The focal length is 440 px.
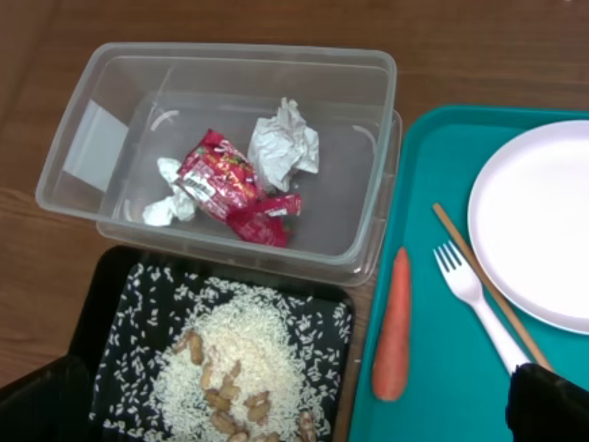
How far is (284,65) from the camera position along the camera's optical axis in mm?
403

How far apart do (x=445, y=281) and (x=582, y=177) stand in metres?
0.15

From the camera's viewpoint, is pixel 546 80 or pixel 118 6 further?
pixel 118 6

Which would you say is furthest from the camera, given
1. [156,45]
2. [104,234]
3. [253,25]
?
[253,25]

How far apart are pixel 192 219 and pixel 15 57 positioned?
1.335ft

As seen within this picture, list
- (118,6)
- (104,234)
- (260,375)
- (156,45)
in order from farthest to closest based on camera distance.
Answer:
(118,6), (104,234), (156,45), (260,375)

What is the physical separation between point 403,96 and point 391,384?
287 millimetres

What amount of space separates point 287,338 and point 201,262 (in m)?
0.12

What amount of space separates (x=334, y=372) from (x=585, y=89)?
0.36m

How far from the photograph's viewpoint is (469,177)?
0.41 meters

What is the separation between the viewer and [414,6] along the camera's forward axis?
493 mm

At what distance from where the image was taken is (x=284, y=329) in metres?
0.41

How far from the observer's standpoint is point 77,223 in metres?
0.52

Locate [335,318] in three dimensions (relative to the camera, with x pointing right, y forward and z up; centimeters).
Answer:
(3.8, 40.6, -9.0)

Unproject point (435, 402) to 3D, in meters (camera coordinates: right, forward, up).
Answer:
(0.118, 0.361, -0.151)

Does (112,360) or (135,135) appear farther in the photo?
(135,135)

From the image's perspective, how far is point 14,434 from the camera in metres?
0.07

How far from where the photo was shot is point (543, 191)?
387 mm

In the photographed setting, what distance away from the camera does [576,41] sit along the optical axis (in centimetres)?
43.0

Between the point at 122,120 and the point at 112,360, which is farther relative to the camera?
the point at 122,120

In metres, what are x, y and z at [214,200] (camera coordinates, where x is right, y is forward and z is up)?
(-0.077, 0.423, 0.019)

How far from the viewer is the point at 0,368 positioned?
1.592ft

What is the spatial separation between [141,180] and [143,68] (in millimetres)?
122
